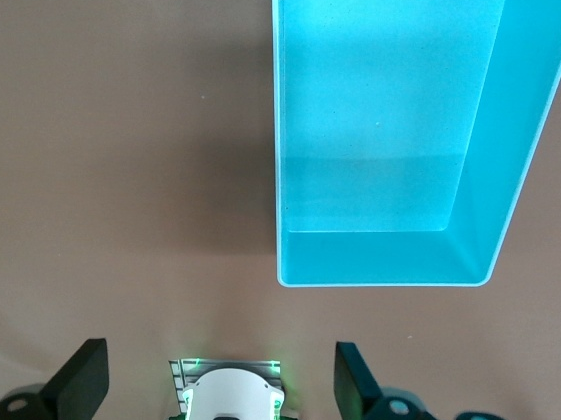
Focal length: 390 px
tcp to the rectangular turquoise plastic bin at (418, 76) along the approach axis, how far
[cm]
~27.7 centimeters
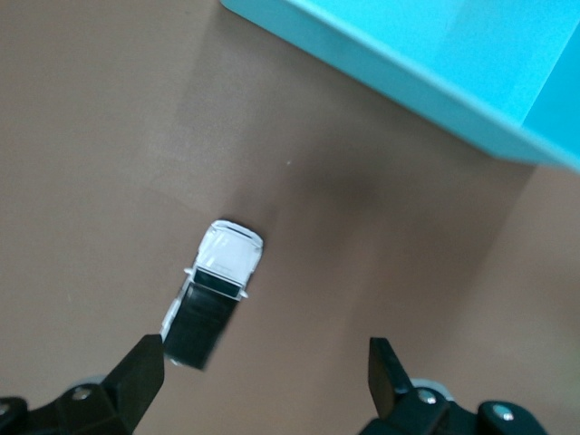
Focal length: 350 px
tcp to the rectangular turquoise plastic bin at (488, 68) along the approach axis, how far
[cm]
~17.8 centimeters
